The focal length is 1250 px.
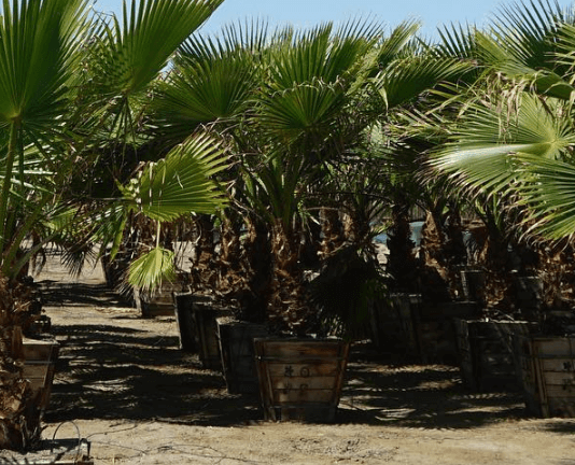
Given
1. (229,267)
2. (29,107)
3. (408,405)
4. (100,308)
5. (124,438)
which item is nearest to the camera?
(29,107)

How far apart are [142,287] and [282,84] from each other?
3307 millimetres

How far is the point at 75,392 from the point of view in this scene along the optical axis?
11.3 m

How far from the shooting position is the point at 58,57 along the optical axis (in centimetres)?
519

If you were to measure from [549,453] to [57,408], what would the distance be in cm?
428

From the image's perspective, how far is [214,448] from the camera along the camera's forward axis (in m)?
8.44

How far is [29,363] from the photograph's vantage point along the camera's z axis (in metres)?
10.0

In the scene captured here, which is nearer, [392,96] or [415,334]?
[392,96]

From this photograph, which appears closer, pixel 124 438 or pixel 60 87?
pixel 60 87

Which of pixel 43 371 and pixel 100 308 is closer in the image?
pixel 43 371

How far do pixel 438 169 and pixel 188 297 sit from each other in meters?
6.38

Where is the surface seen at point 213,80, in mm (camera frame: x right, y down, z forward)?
(-499, -1034, 8532)

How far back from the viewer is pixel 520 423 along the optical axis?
31.1 feet

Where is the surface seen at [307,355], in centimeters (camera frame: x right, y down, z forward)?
(15, 94, 951)

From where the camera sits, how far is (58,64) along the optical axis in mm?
5194

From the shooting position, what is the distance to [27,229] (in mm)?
5447

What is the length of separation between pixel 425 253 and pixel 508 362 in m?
2.85

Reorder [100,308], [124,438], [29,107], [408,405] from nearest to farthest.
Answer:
[29,107], [124,438], [408,405], [100,308]

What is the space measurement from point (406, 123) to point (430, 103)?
0.80 feet

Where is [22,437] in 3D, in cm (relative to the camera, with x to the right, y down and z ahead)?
(-112, 87, 535)

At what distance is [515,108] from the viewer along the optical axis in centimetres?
841

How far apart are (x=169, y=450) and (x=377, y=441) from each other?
147 centimetres

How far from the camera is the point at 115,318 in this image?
19.2 metres
